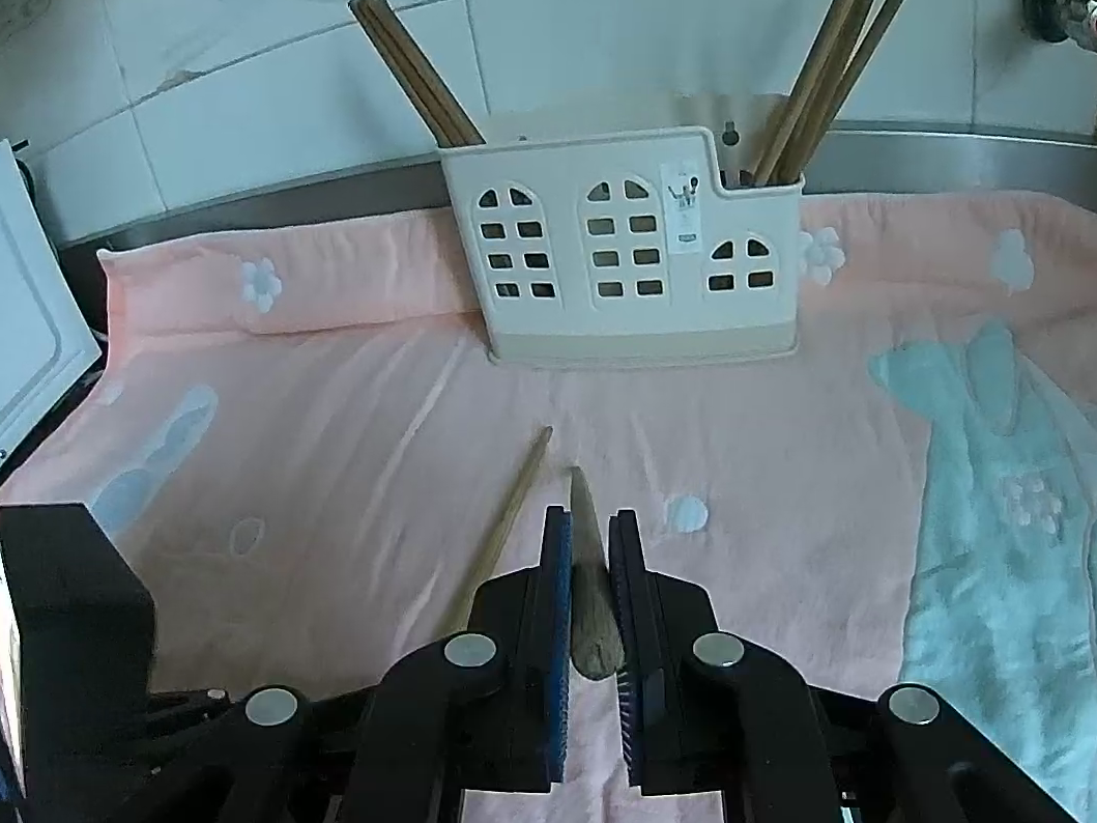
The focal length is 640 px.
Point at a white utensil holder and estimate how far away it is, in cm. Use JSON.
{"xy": [609, 245], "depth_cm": 33.5}
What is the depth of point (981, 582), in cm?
21.8
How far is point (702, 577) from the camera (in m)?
0.25
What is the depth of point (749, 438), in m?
0.32
